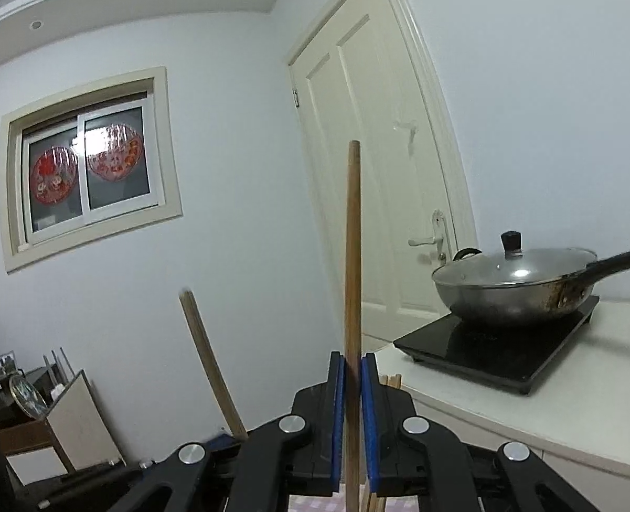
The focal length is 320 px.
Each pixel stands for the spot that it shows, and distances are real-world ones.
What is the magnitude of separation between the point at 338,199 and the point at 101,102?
4.771 feet

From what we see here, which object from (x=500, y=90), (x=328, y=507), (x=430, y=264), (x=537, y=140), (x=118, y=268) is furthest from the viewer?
(x=118, y=268)

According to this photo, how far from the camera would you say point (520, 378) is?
330mm

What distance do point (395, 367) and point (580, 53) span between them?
80.1 centimetres

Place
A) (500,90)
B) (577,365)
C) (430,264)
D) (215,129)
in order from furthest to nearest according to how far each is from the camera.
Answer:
(215,129), (430,264), (500,90), (577,365)

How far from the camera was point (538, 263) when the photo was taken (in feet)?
1.49

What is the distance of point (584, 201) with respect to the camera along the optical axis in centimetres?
53.3

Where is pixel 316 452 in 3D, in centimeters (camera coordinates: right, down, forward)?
(-0.1, 4.8, 6.9)

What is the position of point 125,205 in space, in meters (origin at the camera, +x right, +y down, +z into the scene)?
(-0.971, -0.271, 1.445)

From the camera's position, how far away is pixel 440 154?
35.00 inches

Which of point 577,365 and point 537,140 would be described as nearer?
point 577,365

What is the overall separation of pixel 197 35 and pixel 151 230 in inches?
46.03

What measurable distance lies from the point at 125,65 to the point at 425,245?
5.925ft

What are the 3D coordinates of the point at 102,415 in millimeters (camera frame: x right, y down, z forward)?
(-1100, 761, 1229)

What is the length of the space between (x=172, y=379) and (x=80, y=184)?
1113 mm

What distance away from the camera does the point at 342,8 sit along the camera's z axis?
1104 millimetres

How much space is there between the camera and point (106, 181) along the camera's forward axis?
55.32 inches

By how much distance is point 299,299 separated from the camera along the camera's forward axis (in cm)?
170.5

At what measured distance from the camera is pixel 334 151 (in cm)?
143.3

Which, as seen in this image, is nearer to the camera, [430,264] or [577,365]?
[577,365]

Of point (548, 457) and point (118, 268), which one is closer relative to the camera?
point (548, 457)

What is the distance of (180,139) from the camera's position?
1.49m

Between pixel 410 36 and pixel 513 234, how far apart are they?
2.486ft
